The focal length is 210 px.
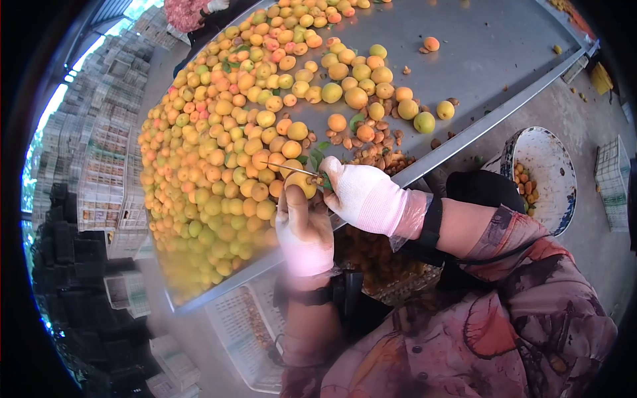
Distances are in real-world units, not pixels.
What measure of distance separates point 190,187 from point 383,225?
0.53 m

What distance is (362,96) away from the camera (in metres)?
0.37

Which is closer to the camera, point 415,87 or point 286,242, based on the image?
point 286,242

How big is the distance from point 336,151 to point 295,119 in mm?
160

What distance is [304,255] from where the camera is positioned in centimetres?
25.3

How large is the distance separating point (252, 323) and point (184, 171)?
75.9cm

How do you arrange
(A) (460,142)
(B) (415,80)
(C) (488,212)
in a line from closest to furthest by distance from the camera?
(C) (488,212) → (A) (460,142) → (B) (415,80)

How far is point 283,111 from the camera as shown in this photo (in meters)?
0.47

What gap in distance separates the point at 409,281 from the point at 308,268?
1.479ft

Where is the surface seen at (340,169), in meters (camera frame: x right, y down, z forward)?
(0.008, -0.043, 0.240)

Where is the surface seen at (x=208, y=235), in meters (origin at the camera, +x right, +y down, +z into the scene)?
(-0.303, 0.072, 0.426)

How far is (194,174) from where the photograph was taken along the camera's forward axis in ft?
1.51

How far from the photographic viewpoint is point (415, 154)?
14.47 inches

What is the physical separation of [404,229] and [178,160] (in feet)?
2.17

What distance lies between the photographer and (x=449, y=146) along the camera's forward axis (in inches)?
11.99

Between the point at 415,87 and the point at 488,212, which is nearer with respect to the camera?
the point at 488,212

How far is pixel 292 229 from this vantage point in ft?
0.83

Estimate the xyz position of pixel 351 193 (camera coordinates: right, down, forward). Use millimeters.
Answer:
(21, -13, 233)

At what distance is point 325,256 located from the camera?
0.27 metres

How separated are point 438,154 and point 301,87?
33.3 centimetres

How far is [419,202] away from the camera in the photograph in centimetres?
23.4

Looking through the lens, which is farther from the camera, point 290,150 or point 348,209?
point 290,150

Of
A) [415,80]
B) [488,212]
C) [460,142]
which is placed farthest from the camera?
[415,80]
